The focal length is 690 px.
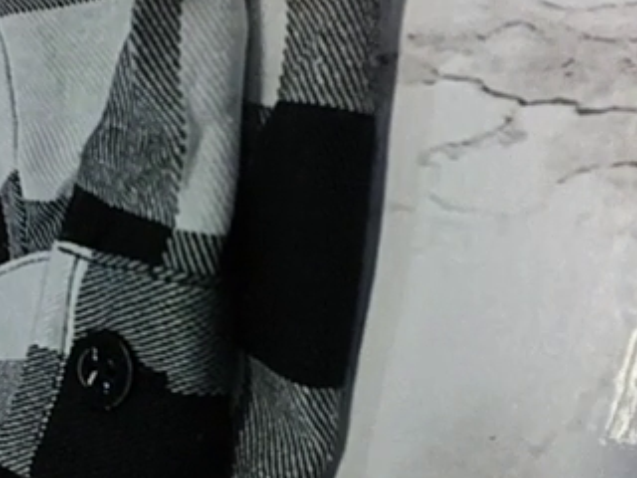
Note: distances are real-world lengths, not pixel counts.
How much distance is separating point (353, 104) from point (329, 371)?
3.8 centimetres

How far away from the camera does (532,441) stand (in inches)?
3.42

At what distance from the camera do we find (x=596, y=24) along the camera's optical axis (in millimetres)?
82

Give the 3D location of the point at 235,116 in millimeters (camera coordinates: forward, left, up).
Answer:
(97, 12, 17)

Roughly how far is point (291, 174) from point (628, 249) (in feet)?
0.15

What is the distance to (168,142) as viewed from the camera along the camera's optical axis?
0.09 meters

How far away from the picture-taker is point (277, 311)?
0.323 feet

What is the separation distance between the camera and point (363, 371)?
10.1 centimetres

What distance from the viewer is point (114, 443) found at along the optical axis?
10.0cm

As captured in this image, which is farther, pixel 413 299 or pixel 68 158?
pixel 68 158

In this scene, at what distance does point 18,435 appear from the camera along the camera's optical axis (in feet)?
0.35

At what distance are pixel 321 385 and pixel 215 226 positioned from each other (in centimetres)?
2.8

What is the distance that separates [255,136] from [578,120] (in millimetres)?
46

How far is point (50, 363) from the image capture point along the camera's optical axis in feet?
0.35

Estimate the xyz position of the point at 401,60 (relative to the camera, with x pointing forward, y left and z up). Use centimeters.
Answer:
(9.8, -1.2, 2.6)

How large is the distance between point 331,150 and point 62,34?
0.194ft

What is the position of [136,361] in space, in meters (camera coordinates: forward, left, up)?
(0.099, 0.027, -0.019)

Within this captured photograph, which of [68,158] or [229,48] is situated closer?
[229,48]

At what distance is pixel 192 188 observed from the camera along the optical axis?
0.10 meters

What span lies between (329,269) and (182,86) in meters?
0.03

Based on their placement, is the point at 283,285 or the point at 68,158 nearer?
the point at 283,285
